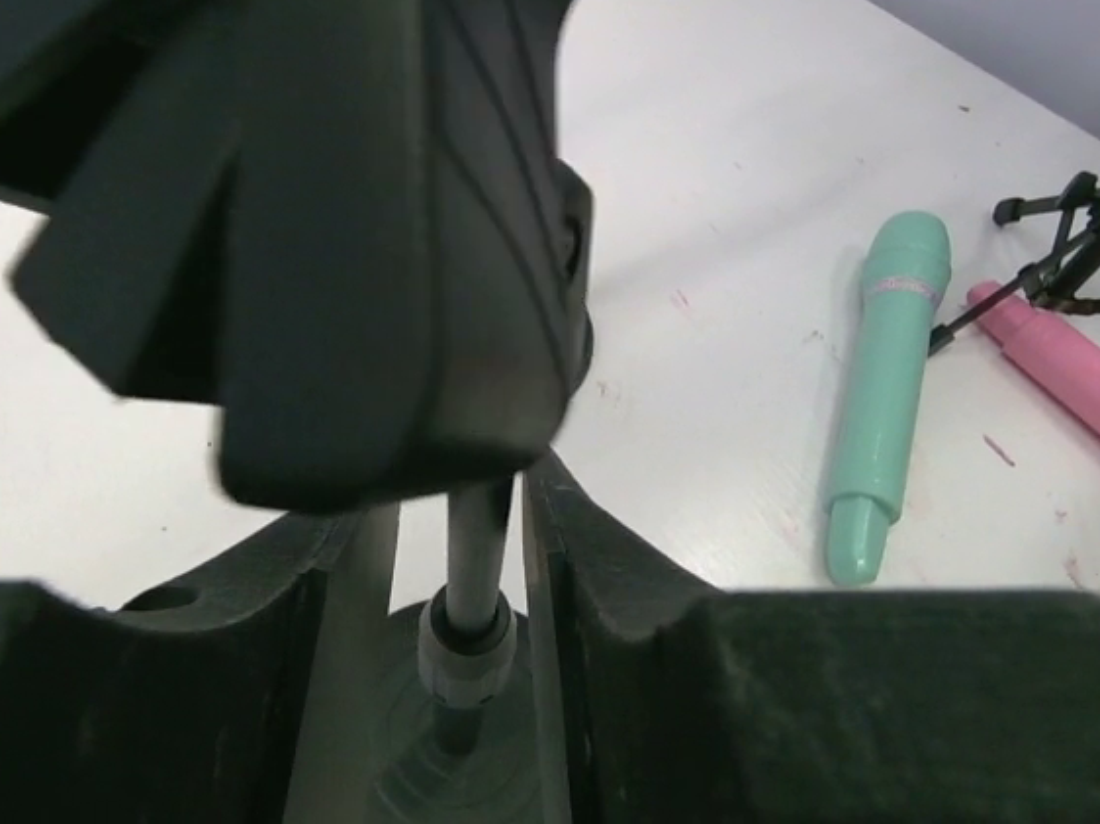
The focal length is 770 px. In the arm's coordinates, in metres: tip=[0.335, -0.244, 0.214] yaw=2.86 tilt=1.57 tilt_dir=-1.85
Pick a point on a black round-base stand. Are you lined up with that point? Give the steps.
Black round-base stand: pixel (478, 560)
Going straight down, the gripper lands at: (441, 718)
Offset right in the picture ~ 0.005 m
Offset up in the picture ~ -0.016 m (as if seen from straight overhead; perspective puts the point's pixel above the landing spot)
Picture right, in the arm's axes = (cos(yaw), sin(yaw)) = (cos(2.86), sin(2.86)) = (-0.961, 0.278)
Picture up, in the arm's axes = (-sin(yaw), cos(yaw)) = (-0.278, -0.961)
Move = offset right * picture right + offset up * picture up = 0.005 * (-0.961, 0.278) + (-0.016) * (-0.278, -0.961) = (0.000, 0.017) m
Target = tip + move = (0.335, -0.244) + (0.000, 0.017) = (0.335, -0.227) m
Length of the move = sqrt(0.000**2 + 0.017**2) = 0.017 m
Lined up (within 0.02 m)? 0.017 < 0.02, so yes
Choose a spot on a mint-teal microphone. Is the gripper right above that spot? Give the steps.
Mint-teal microphone: pixel (889, 384)
Going straight down, the gripper lands at: (441, 718)
Offset right in the picture ~ 0.214 m
Offset up in the picture ~ 0.155 m
Picture right, in the arm's axes = (cos(yaw), sin(yaw)) = (cos(2.86), sin(2.86)) = (-0.961, 0.278)
Picture up, in the arm's axes = (-sin(yaw), cos(yaw)) = (-0.278, -0.961)
Move = offset right * picture right + offset up * picture up = 0.214 * (-0.961, 0.278) + 0.155 * (-0.278, -0.961) = (-0.249, -0.089) m
Target = tip + move = (0.335, -0.244) + (-0.249, -0.089) = (0.086, -0.333) m
Length of the move = sqrt((-0.249)**2 + (-0.089)**2) = 0.264 m
Lined up (within 0.02 m)? 0.264 >= 0.02, so no
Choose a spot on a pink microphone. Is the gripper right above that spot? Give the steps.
Pink microphone: pixel (1055, 365)
Going straight down, the gripper lands at: (441, 718)
Offset right in the picture ~ 0.320 m
Offset up in the picture ~ 0.180 m
Picture right, in the arm's axes = (cos(yaw), sin(yaw)) = (cos(2.86), sin(2.86)) = (-0.961, 0.278)
Picture up, in the arm's axes = (-sin(yaw), cos(yaw)) = (-0.278, -0.961)
Move = offset right * picture right + offset up * picture up = 0.320 * (-0.961, 0.278) + 0.180 * (-0.278, -0.961) = (-0.358, -0.084) m
Target = tip + move = (0.335, -0.244) + (-0.358, -0.084) = (-0.023, -0.328) m
Length of the move = sqrt((-0.358)**2 + (-0.084)**2) = 0.368 m
Lined up (within 0.02 m)? 0.368 >= 0.02, so no
